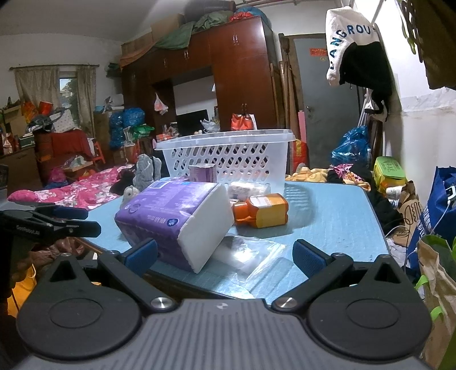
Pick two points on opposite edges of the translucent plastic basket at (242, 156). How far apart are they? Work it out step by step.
Actual size ≈ 24.0 cm
Edge pixels: (160, 142), (286, 162)
Size in the image = √((286 − 160)² + (162 − 142)²) = 128 px
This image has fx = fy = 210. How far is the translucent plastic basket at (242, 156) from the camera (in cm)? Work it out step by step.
Depth = focal length × actual size / size in the image = 210 × 24.0 / 128 = 39.4 cm
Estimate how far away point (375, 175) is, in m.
1.01
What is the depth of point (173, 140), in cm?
39.8
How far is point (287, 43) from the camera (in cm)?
235.4
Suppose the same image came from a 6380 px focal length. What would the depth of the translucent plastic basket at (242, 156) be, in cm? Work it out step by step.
Depth = focal length × actual size / size in the image = 6380 × 24.0 / 128 = 1196.2 cm
